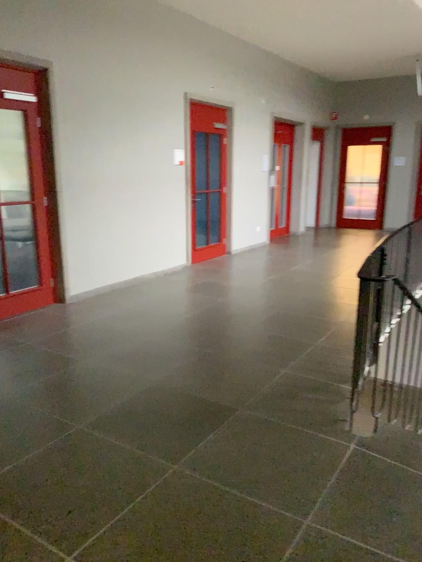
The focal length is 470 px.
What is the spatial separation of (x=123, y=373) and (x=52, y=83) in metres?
3.10

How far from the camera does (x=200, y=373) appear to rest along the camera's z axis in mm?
3402

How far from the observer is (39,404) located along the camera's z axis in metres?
2.92

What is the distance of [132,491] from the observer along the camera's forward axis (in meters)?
2.13

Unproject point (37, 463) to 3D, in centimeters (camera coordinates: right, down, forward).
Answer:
(-86, 94, 233)

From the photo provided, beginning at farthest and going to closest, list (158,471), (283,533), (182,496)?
(158,471)
(182,496)
(283,533)

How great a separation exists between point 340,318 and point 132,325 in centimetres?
206

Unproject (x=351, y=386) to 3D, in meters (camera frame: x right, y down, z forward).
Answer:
(0.85, 0.67, 2.81)

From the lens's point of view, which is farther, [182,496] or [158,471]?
[158,471]

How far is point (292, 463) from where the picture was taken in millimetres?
2357

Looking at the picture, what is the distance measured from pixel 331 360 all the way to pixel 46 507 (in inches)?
92.1

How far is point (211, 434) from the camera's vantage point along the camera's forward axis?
8.56 feet

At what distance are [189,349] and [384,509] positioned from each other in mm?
2081

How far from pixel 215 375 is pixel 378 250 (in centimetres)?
143

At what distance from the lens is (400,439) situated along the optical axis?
8.43 feet

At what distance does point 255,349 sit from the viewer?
386cm

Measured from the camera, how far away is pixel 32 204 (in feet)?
15.4

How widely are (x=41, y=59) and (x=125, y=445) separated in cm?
381

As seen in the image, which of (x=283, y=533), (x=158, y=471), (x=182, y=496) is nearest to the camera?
(x=283, y=533)

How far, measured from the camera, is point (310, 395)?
3.08 m

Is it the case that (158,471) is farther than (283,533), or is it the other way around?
(158,471)

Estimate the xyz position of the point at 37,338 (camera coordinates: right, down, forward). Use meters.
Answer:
(-1.50, 0.55, 4.05)
